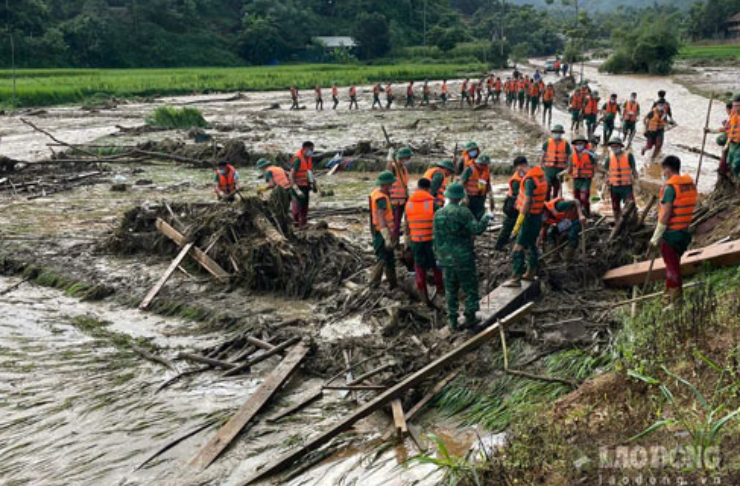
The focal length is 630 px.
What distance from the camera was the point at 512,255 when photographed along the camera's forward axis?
834 centimetres

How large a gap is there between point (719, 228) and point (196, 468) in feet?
25.4

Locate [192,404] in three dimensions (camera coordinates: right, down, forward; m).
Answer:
(-1.89, 1.72, 6.77)

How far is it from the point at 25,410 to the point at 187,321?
271cm

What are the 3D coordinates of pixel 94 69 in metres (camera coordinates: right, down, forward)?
(-26.30, -16.69, 60.29)

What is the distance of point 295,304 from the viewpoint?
943 centimetres

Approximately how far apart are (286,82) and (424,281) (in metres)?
46.0

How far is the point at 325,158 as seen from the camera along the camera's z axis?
2157cm

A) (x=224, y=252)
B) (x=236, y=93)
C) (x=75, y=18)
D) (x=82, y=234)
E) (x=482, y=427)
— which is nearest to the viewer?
(x=482, y=427)

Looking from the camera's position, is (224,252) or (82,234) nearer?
(224,252)

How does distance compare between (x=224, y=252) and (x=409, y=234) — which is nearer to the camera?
(x=409, y=234)

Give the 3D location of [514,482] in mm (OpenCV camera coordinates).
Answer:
(961, 1587, 4197)

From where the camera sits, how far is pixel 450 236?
23.3 ft

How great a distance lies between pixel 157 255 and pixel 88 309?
79.6 inches

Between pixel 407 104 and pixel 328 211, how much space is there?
25706 mm

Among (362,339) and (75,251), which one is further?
(75,251)

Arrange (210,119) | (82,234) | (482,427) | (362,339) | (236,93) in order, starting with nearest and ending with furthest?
(482,427), (362,339), (82,234), (210,119), (236,93)

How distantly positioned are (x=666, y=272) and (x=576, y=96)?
1700 cm

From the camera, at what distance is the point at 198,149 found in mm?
21988

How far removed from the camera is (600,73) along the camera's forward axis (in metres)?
59.8

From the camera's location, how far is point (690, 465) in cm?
388

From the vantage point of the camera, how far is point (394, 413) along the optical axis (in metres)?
5.96

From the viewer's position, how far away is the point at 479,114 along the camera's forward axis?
3367 centimetres
